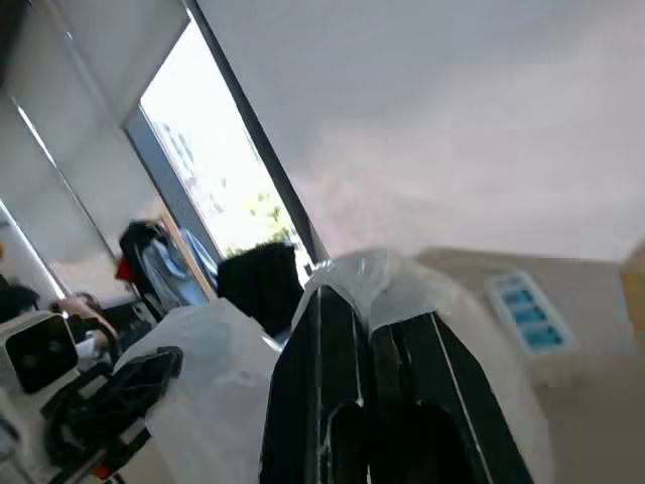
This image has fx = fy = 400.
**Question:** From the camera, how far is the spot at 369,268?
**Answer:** Looks like 9.6 centimeters.

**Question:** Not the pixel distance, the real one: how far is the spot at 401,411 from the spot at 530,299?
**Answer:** I'd say 41.6 centimeters.

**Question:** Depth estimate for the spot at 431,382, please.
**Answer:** About 6.4 centimeters.

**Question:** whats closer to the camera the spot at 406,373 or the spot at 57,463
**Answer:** Looks like the spot at 406,373.

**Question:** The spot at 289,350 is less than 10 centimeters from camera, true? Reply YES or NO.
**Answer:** YES

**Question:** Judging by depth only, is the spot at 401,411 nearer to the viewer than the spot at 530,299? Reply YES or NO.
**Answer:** YES

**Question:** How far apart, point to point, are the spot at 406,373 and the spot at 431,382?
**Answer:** Somewhere around 0.5 centimeters.

